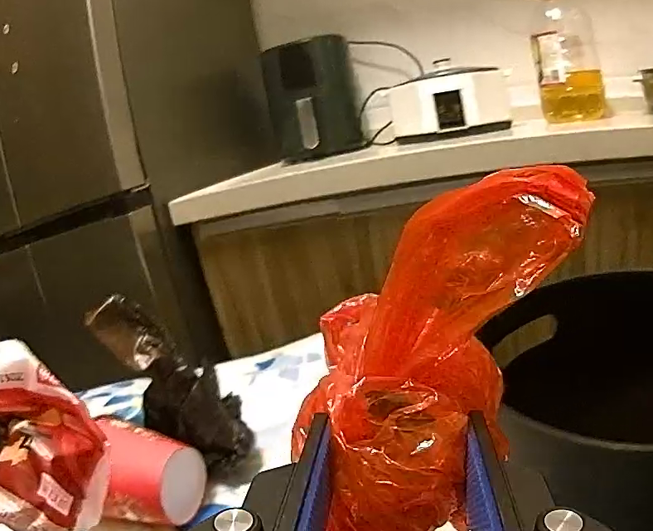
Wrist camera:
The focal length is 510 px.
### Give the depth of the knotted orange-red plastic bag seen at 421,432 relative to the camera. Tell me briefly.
From the lens, the knotted orange-red plastic bag seen at 421,432 is about 10.5 cm away.

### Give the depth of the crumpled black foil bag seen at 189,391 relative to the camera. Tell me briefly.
From the lens, the crumpled black foil bag seen at 189,391 is about 32.2 cm away.

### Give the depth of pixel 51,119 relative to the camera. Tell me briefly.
From the lens, pixel 51,119 is about 88.4 cm away.

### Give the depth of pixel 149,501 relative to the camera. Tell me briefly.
From the lens, pixel 149,501 is about 26.8 cm away.

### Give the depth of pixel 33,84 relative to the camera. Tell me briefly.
From the lens, pixel 33,84 is about 87.5 cm away.

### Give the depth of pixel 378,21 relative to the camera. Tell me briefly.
From the lens, pixel 378,21 is about 127.7 cm away.

